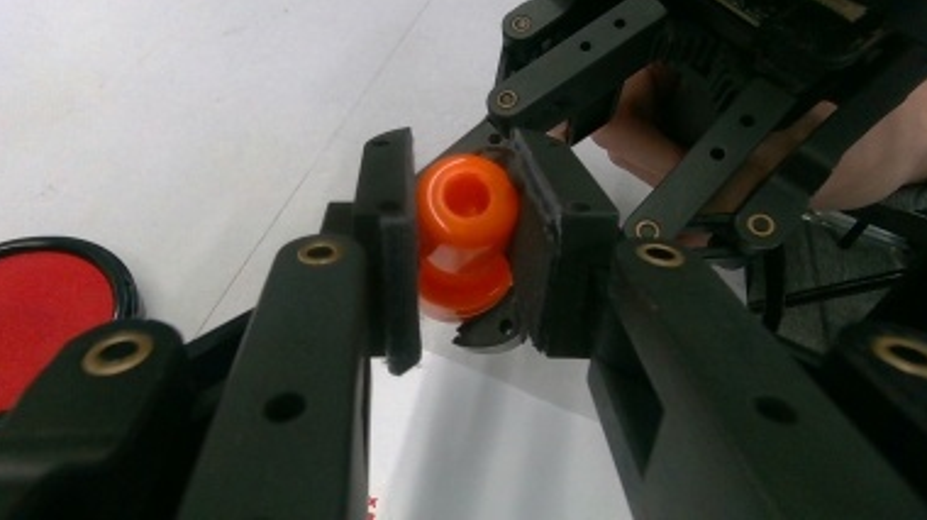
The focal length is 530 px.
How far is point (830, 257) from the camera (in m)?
1.241
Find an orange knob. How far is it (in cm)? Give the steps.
Pixel: (464, 189)
Edge pixels: (468, 155), (468, 316)
Size in pixels = 316 − 155 = 161 px
Real size ≈ 3.4 cm
Depth = focal length × real size ÷ size in pixels = 530 × 3.4 ÷ 161 = 11.2 cm
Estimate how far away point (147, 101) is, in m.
0.248
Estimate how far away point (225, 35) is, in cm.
28.7
